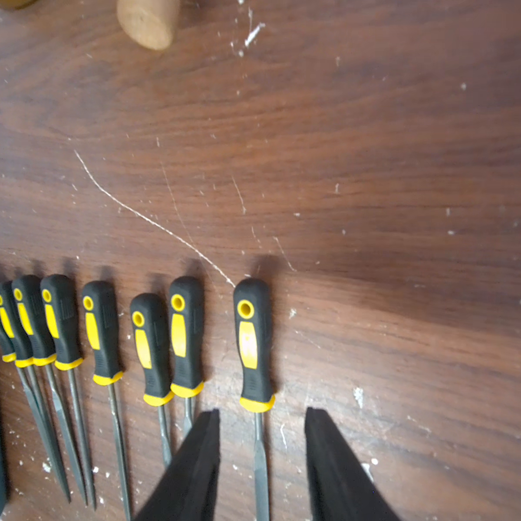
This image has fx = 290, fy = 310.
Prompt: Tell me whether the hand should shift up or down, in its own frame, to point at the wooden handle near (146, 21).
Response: Up.

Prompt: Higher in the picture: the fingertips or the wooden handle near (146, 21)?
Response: The wooden handle near (146, 21).

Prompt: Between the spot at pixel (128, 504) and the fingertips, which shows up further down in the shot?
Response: The spot at pixel (128, 504).

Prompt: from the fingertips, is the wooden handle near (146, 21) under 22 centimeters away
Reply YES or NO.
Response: YES.

